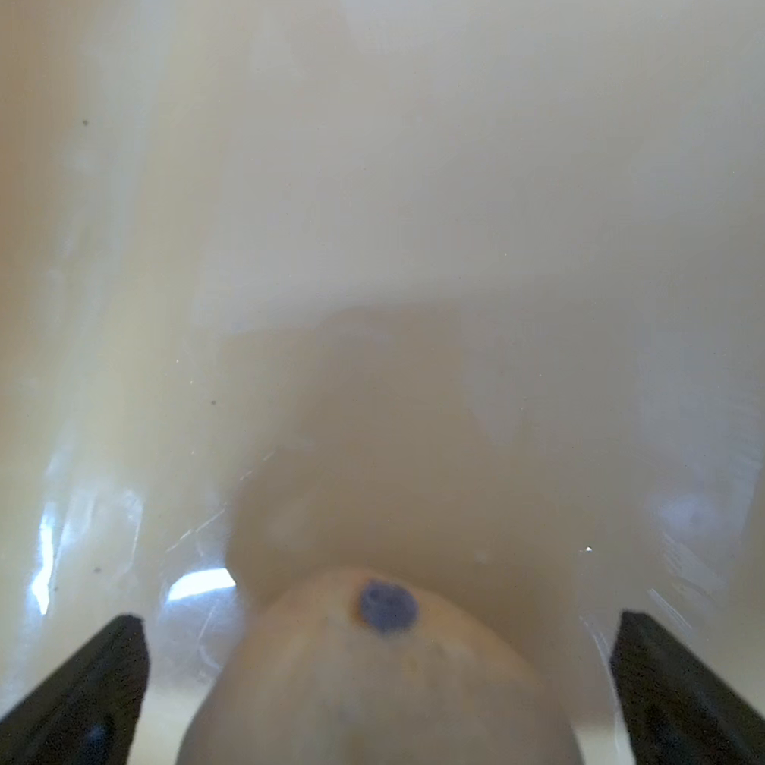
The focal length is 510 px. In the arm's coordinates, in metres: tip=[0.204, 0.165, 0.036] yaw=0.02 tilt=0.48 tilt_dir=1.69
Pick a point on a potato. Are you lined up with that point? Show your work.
Potato: pixel (369, 722)
Going straight down, the gripper lands at: (383, 653)
Error right in the picture ≈ -0.001 m
Error up in the picture ≈ 0.000 m
Picture right, in the arm's axes = (cos(yaw), sin(yaw)) = (cos(0.02), sin(0.02)) = (1.000, 0.020)
Picture up, in the arm's axes = (-sin(yaw), cos(yaw)) = (-0.020, 1.000)
Move = error right × picture right + error up × picture up = -0.001 × (1.000, 0.020) + 0.000 × (-0.020, 1.000) = (-0.001, 0.000) m
Target = tip + move = (0.204, 0.165) + (-0.001, 0.000) = (0.203, 0.165) m
Length of the move = √((-0.001)² + 0.000²) = 0.001 m
Lined up (within 0.02 m)? 0.001 < 0.02, so yes
